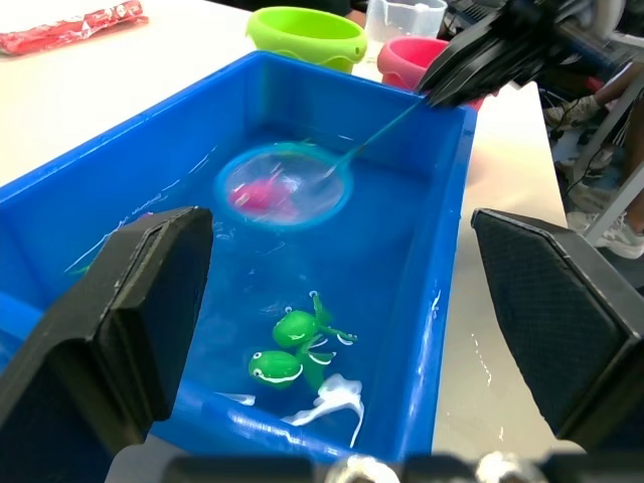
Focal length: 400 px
closer one? point (x=37, y=37) / point (x=186, y=230)
point (x=186, y=230)

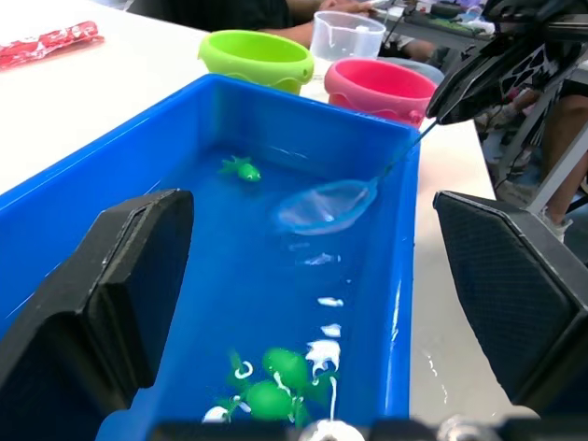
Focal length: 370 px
closer one? point (x=493, y=74) / point (x=532, y=339)
point (x=532, y=339)

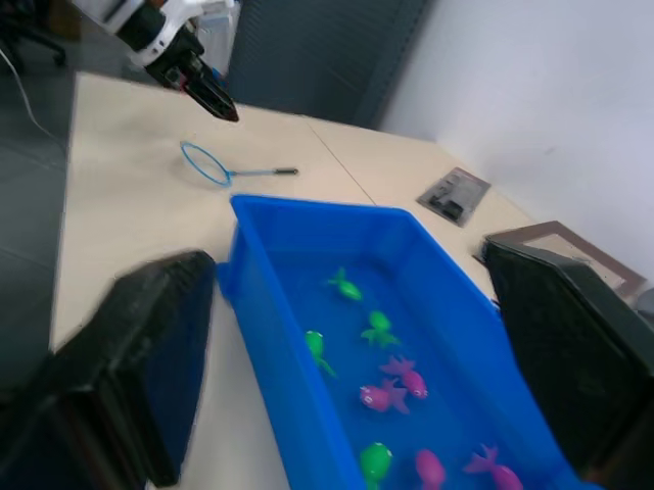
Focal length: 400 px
closer one? point (x=428, y=412) / point (x=291, y=389)
point (x=291, y=389)

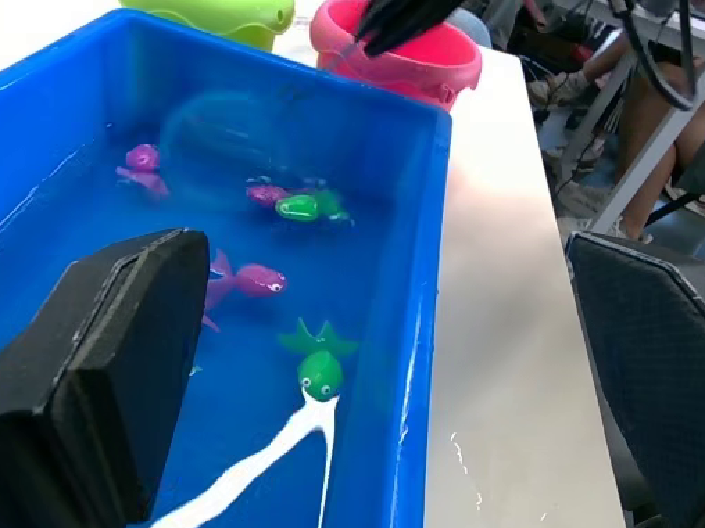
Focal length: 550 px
closer one? point (x=96, y=297) / point (x=63, y=196)
point (x=96, y=297)

